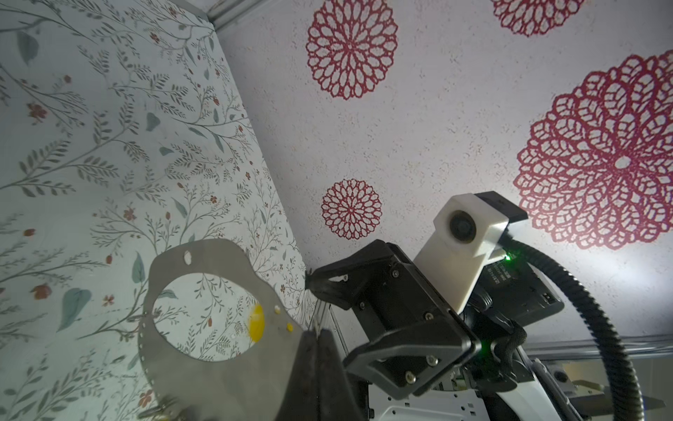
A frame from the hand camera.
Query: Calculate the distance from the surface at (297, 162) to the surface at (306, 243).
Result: 23.6 centimeters
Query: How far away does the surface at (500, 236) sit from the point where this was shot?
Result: 14.9 centimeters
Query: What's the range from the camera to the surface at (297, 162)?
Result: 66.4 centimeters
